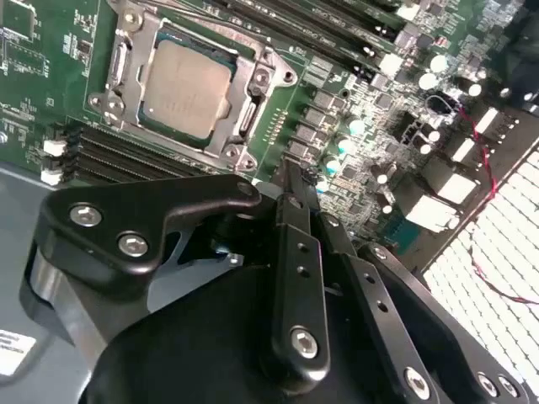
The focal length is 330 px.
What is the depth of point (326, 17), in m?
0.16
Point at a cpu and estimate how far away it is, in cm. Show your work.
Location: (187, 87)
Opposite edges: (149, 76), (227, 107)
Size in pixels = √((227 − 149)² + (107 − 76)²) = 84 px
Physical size ≈ 4.4 cm
Depth = focal length × physical size / size in pixels = 330 × 4.4 / 84 = 17.3 cm
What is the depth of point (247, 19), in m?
0.16
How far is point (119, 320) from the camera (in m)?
0.07
